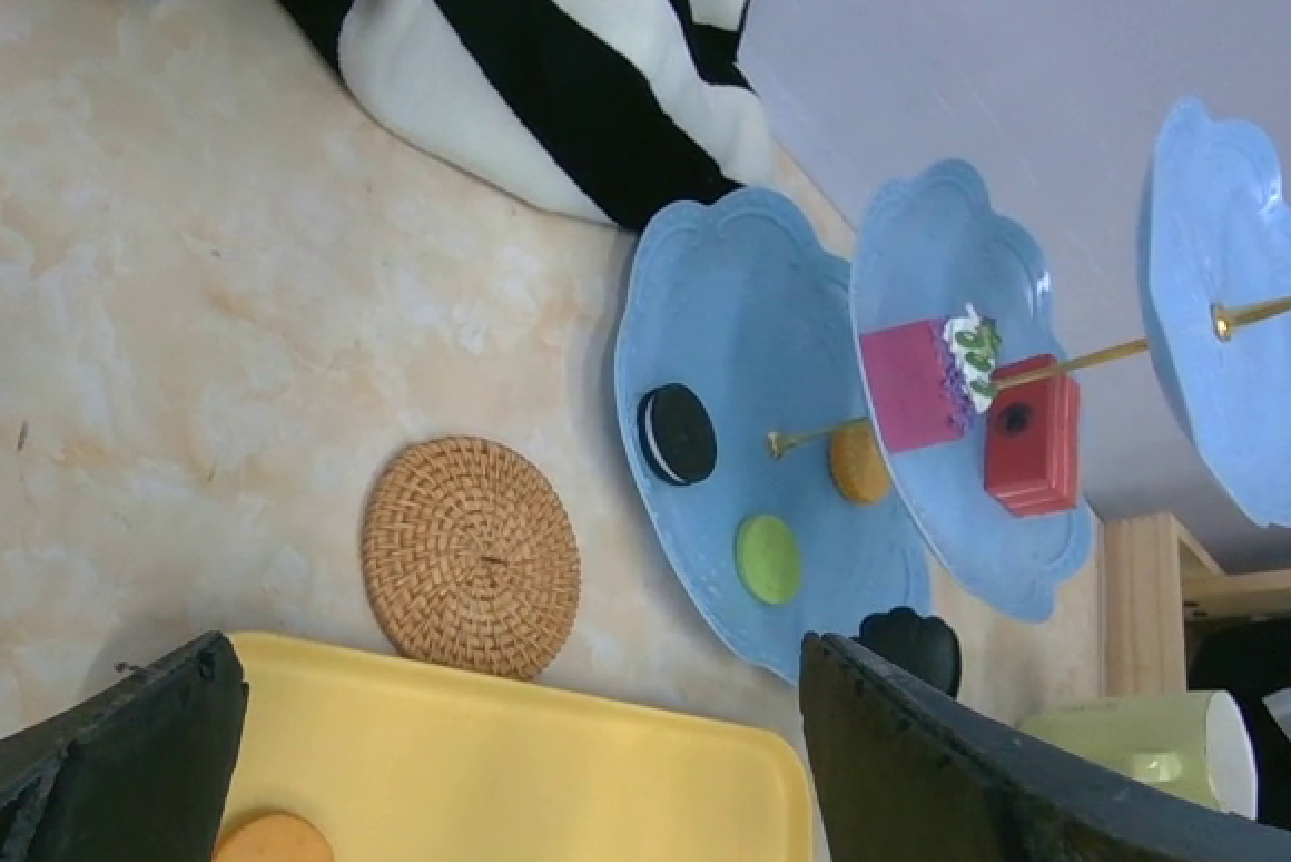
Is it wrong to say that the red cake slice at (1031, 435) sits right of the black sandwich cookie at (677, 435) from the camera's point of view?

No.

Sweeping across the picture rightward, which of the black sandwich cookie at (677, 435) or the red cake slice at (1031, 435) gets touched first?

The black sandwich cookie.

